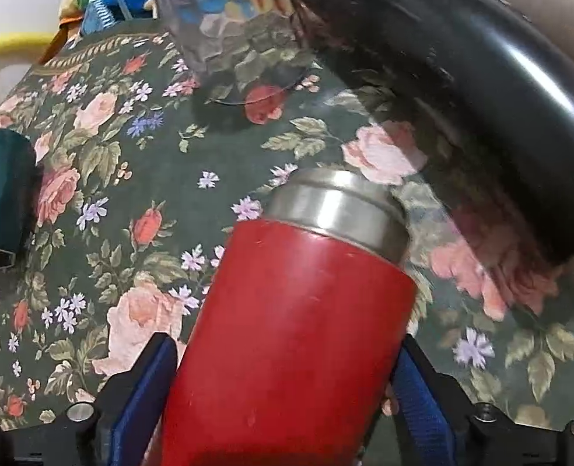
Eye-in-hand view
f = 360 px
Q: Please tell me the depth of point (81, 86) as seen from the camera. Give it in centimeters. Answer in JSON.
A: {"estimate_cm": 26.4}
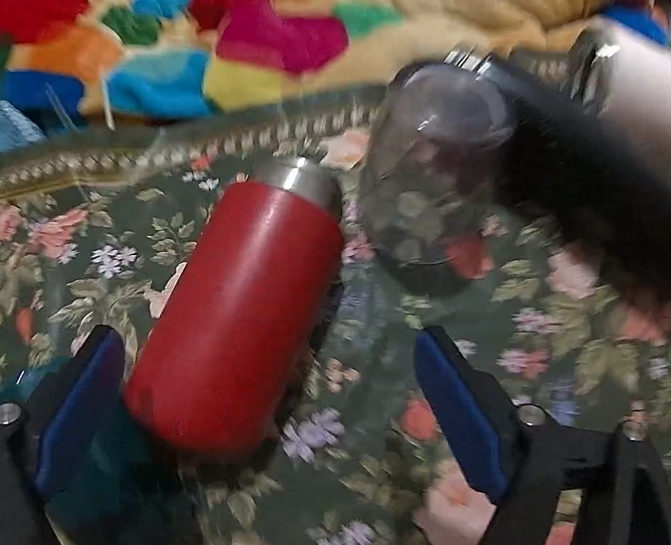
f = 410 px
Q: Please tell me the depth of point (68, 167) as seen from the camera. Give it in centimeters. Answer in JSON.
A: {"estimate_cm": 33.0}
